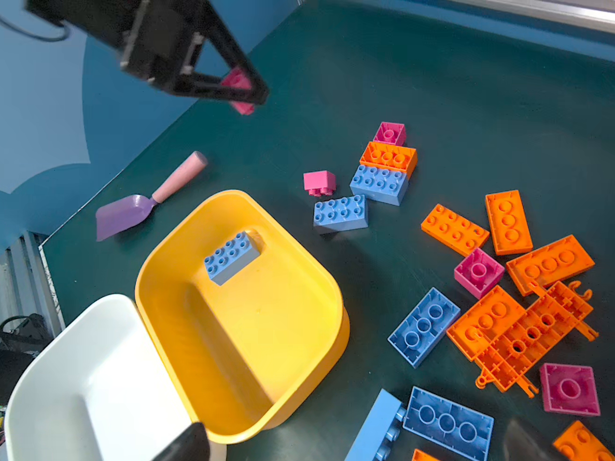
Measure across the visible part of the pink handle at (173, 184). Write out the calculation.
Real size ≈ 10.4 cm
Edges: (156, 202), (203, 155)
Apparent size = sqrt((203 - 156)^2 + (202 - 155)^2) = 66 px
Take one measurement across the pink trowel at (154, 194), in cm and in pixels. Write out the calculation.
Real size ≈ 20.5 cm
Edges: (96, 229), (207, 163)
Apparent size = sqrt((207 - 96)^2 + (229 - 163)^2) = 129 px
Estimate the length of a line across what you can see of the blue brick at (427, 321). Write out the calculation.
Real size ≈ 6.5 cm
Edges: (401, 353), (447, 299)
Apparent size = sqrt((447 - 401)^2 + (353 - 299)^2) = 71 px
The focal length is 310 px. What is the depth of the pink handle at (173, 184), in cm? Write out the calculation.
Distance from the camera = focal length * real size / apparent size = 310 * 10.4 / 66 = 48.8 cm
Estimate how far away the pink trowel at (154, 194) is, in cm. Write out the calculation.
Distance from the camera = focal length * real size / apparent size = 310 * 20.5 / 129 = 49.3 cm
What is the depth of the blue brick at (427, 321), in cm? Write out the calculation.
Distance from the camera = focal length * real size / apparent size = 310 * 6.5 / 71 = 28.4 cm
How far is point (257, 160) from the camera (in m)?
0.486
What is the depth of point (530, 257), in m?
0.295
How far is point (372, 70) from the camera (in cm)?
49.8
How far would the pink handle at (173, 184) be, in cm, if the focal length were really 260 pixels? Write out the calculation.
Distance from the camera = focal length * real size / apparent size = 260 * 10.4 / 66 = 41.0 cm
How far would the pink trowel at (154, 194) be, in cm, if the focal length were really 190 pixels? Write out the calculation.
Distance from the camera = focal length * real size / apparent size = 190 * 20.5 / 129 = 30.2 cm
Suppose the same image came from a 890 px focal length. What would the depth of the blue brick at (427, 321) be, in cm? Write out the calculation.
Distance from the camera = focal length * real size / apparent size = 890 * 6.5 / 71 = 81.5 cm
